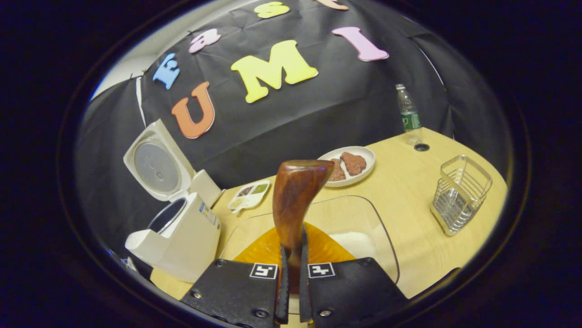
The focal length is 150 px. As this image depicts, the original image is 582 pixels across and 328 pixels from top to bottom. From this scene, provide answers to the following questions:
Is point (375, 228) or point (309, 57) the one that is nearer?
point (375, 228)

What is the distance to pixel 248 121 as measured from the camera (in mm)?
616

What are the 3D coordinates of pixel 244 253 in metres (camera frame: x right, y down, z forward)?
(-0.034, 0.071, 0.084)

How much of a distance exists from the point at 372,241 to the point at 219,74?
34.97 inches

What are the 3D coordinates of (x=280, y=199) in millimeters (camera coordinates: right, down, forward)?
(-7, 22, 84)

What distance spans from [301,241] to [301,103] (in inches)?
23.31

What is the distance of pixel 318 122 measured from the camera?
0.59 m

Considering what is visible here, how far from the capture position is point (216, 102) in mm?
580

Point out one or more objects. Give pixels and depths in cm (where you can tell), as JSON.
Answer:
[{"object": "clear rice container", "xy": [363, 218]}, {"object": "wire chopstick holder", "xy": [461, 193]}, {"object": "rice cooker", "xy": [175, 237]}, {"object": "wooden spoon", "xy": [298, 196], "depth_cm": 8.0}]

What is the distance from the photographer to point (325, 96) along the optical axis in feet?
1.76

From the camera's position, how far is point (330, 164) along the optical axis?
83 mm

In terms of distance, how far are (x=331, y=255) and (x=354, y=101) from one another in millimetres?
628

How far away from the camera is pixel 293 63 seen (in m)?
0.49

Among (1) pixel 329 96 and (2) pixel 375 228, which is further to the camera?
(1) pixel 329 96

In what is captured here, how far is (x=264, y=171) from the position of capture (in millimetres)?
704

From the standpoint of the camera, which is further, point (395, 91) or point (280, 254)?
point (395, 91)

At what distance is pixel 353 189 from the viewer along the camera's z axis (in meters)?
0.33

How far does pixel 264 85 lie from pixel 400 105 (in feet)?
1.80
